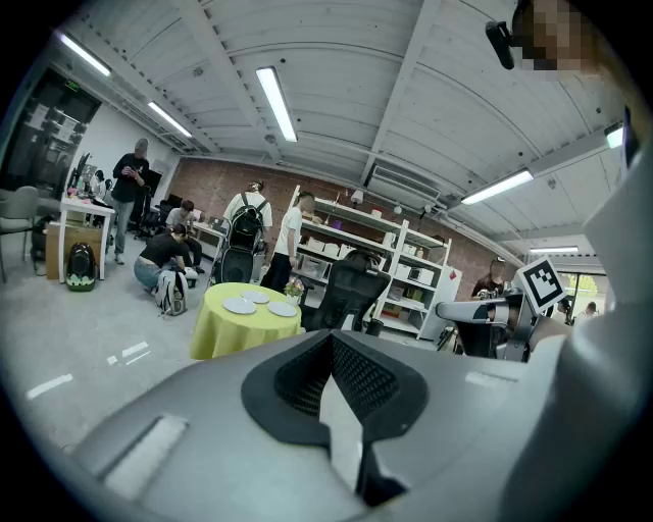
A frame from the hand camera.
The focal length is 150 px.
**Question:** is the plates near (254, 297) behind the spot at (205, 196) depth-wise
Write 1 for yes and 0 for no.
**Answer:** 0

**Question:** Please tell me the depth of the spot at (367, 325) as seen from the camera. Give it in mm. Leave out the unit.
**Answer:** 2240

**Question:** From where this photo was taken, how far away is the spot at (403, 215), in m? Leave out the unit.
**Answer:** 3.041

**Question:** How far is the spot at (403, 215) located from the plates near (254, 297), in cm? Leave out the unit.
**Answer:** 323.9

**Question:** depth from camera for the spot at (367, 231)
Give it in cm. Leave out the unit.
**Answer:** 302.5

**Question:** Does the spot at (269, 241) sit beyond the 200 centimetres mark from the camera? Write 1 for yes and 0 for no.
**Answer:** 1

